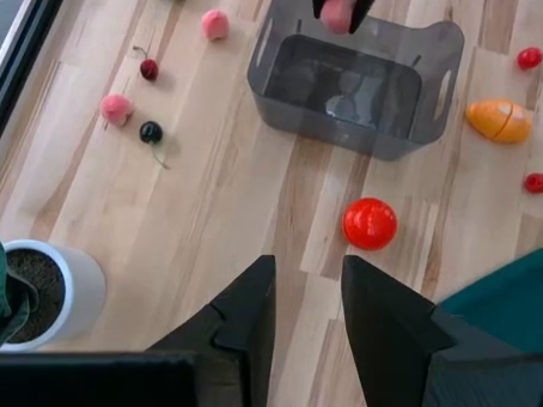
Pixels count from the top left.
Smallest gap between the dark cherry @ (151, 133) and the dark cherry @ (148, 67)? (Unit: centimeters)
5 cm.
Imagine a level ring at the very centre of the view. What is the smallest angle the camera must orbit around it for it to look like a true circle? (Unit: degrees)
12°.
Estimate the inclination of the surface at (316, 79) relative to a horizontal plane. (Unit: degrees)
1°.
